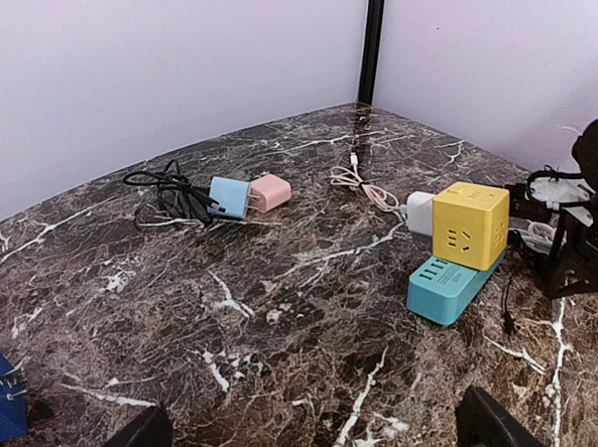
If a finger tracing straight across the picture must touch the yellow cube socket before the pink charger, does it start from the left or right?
right
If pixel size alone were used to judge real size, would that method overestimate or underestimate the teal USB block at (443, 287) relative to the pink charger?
overestimate
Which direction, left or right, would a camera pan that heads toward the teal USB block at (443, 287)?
right
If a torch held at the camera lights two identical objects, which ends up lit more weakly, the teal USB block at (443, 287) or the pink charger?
the pink charger
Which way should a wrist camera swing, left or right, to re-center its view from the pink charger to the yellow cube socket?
right
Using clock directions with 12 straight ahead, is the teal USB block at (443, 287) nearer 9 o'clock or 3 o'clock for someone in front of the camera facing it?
9 o'clock
